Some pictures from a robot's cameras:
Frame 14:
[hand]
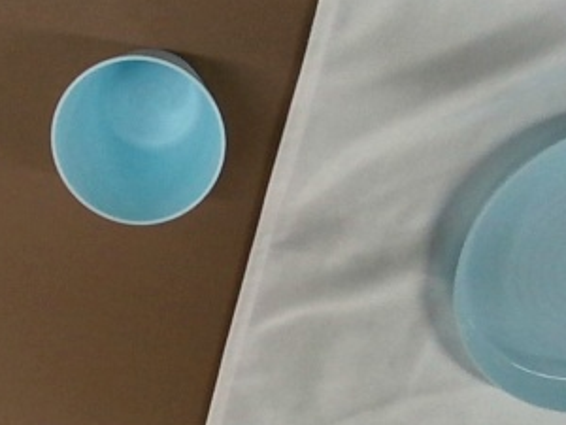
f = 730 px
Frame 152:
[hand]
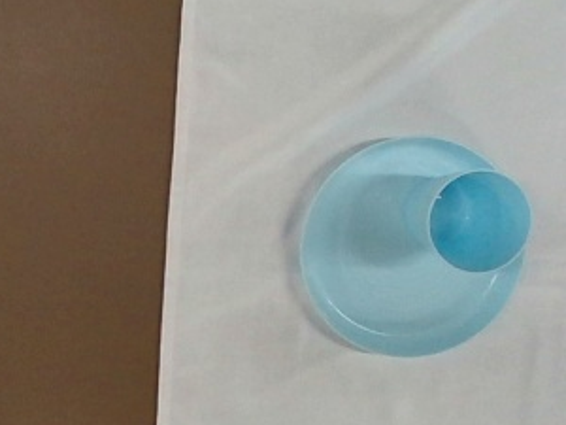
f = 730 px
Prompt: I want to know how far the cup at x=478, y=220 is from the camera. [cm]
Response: 59.5 centimeters

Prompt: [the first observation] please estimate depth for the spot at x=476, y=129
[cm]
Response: 42.3 centimeters

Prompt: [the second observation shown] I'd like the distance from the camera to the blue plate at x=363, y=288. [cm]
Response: 63.8 centimeters

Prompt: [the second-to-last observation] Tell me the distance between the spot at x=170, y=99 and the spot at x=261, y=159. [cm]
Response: 6.2 centimeters

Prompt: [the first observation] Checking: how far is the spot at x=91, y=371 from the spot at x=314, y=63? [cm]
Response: 23.4 centimeters

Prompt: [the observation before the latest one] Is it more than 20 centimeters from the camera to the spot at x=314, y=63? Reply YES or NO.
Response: YES

